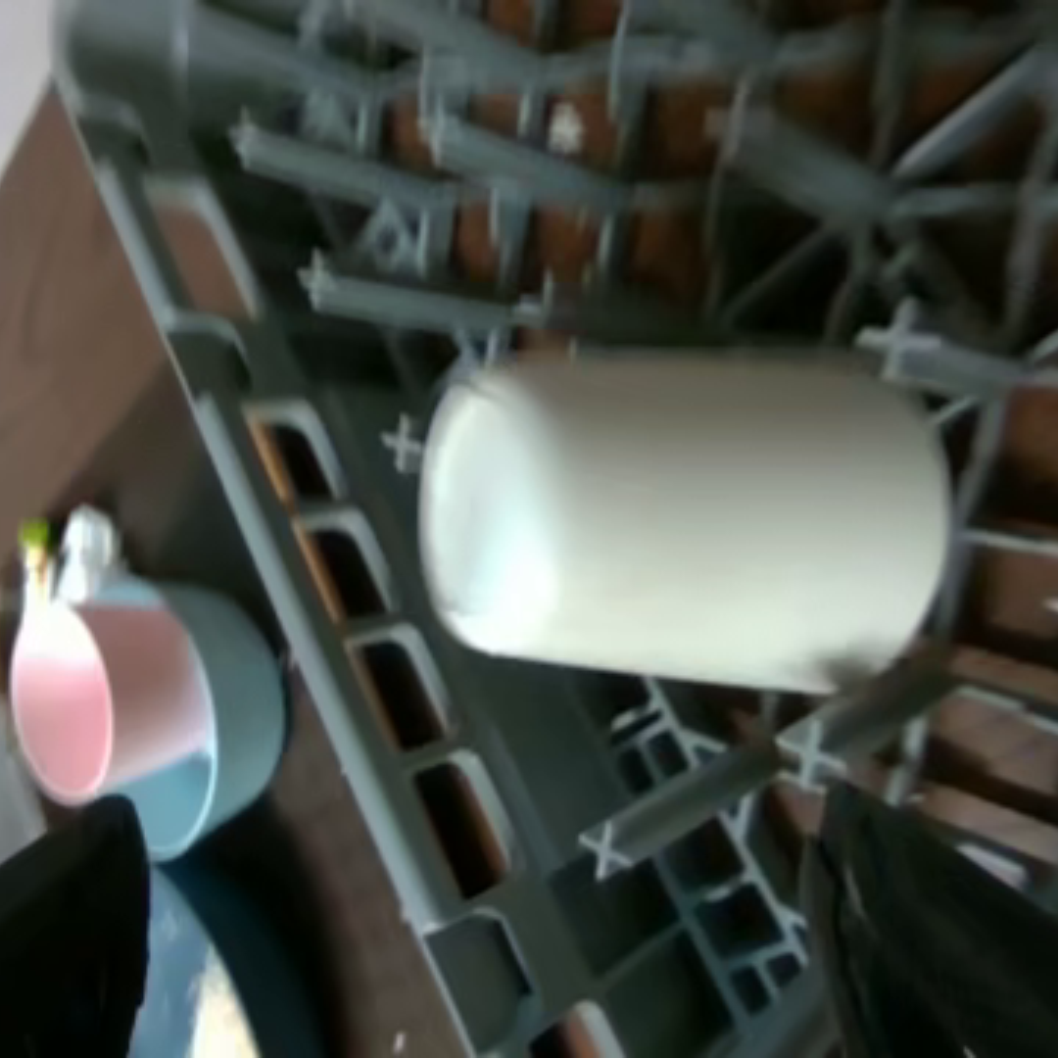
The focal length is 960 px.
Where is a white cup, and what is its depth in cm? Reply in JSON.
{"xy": [683, 509], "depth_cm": 16.5}
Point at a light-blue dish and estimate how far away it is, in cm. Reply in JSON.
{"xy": [186, 797], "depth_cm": 41.2}
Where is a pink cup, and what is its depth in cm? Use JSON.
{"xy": [107, 671], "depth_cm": 34.9}
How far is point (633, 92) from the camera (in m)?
0.28
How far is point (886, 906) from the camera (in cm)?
7.8
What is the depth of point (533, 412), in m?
0.17
